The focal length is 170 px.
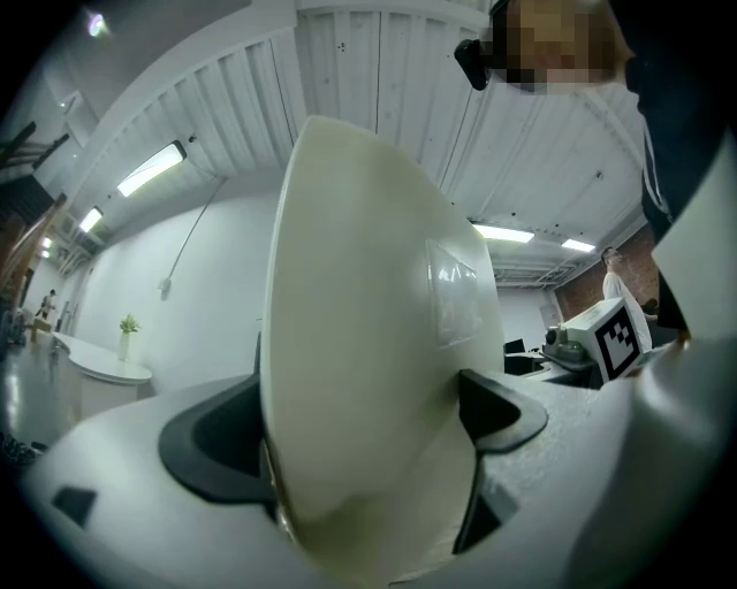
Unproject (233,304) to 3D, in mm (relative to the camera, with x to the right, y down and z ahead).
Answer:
(-791, 76, 865)

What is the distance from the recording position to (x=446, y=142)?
129.5cm

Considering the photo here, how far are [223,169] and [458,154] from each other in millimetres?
2449

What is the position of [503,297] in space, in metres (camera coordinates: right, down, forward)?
(3.983, 0.178, 4.369)

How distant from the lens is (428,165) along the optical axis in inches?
60.44

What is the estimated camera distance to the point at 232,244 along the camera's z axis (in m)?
0.995

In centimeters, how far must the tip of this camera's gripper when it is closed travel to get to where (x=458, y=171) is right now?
229.1

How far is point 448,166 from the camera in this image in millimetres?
1544

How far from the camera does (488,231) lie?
1.894 m

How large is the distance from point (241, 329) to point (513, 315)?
19.454 feet

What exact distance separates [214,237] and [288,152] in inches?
40.74

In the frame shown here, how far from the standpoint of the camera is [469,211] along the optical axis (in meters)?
2.148

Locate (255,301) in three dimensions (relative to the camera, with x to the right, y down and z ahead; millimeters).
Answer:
(-642, 60, 880)

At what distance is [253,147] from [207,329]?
64.00 inches

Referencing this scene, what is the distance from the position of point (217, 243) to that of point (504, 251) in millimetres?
4565

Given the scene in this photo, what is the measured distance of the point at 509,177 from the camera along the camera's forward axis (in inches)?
62.15

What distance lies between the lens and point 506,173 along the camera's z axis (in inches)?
60.29

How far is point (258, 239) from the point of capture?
101.0 cm

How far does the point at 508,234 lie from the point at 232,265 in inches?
116.11
